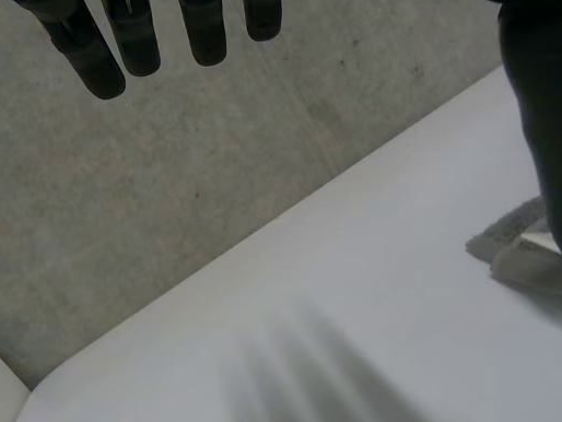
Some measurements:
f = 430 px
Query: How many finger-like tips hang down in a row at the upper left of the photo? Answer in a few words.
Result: Four finger-like tips.
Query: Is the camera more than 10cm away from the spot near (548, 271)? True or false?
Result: true
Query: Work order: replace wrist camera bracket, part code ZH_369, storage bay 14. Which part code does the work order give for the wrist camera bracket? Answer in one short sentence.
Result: The part code is ZH_369.
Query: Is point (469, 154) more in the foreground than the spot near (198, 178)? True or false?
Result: true
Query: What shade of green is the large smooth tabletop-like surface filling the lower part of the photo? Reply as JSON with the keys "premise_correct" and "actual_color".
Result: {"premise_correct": false, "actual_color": "white"}
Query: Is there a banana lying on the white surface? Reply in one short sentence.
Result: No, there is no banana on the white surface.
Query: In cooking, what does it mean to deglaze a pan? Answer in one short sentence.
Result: It means adding liquid to a hot pan to loosen the browned bits stuck to the bottom.
